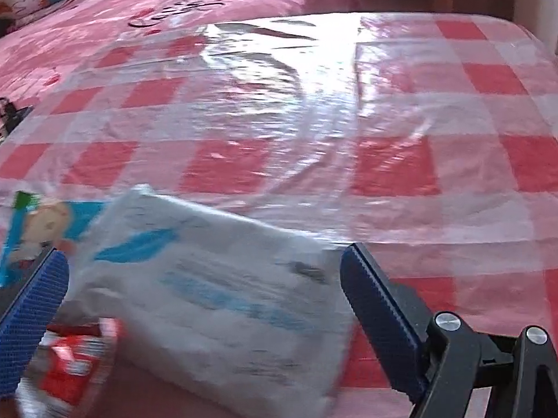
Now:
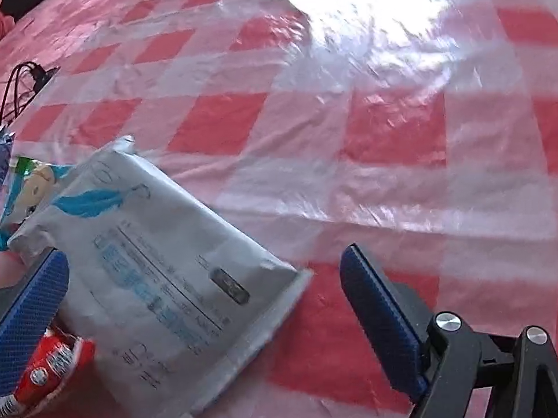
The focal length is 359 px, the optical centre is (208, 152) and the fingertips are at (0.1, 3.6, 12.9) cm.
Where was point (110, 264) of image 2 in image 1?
[193, 295]
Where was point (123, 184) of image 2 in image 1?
[172, 222]
